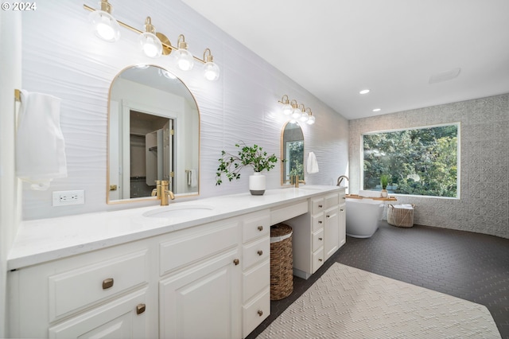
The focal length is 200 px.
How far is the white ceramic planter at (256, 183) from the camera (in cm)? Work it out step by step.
Opposite edges: (257, 172), (257, 195)
Real size ≈ 22.5 cm
Apparent size = 195 - 172 = 23 px
Depth = focal length · real size / apparent size = 200 · 22.5 / 23 = 195.7 cm
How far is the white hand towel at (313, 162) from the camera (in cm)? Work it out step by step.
Opposite edges: (312, 151), (312, 173)
Real size ≈ 35.2 cm
Apparent size = 173 - 151 = 22 px
Depth = focal length · real size / apparent size = 200 · 35.2 / 22 = 320.0 cm
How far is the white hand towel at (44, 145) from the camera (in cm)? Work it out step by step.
Opposite edges: (40, 92), (39, 190)
Real size ≈ 36.0 cm
Apparent size = √((40 - 39)² + (190 - 92)²) = 98 px
Depth = focal length · real size / apparent size = 200 · 36.0 / 98 = 73.5 cm
